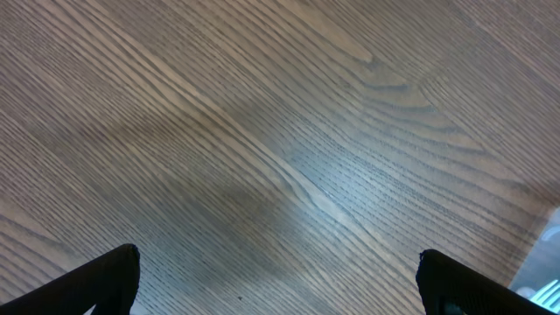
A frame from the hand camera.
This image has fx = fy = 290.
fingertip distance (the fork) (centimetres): 30
